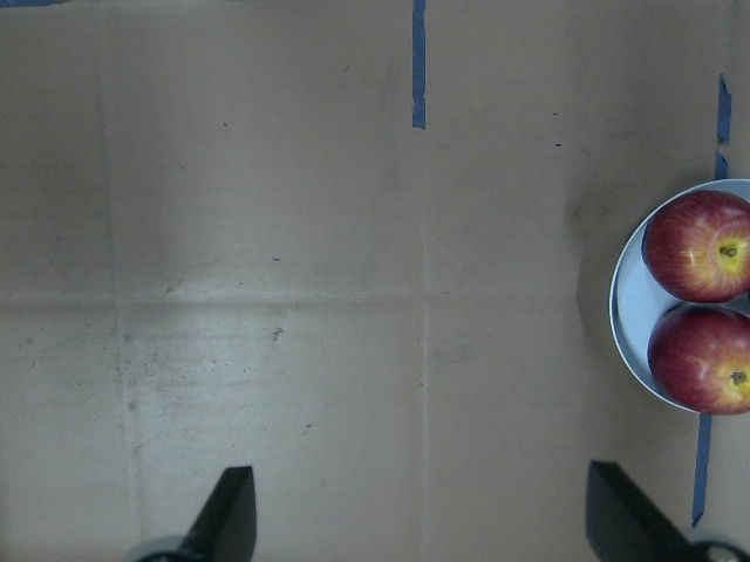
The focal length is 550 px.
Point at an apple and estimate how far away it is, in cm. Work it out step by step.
Position in the image: (696, 239)
Endpoints: (696, 191), (696, 301)
Apparent size = 301 - 191 = 110 px
True size ≈ 7.6 cm
Depth = focal length × true size / apparent size = 550 × 7.6 / 110 = 38.0 cm
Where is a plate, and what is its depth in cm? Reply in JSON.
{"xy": [639, 301], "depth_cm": 42.7}
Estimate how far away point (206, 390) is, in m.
0.452
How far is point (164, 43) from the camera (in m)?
0.421
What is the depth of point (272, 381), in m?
0.450
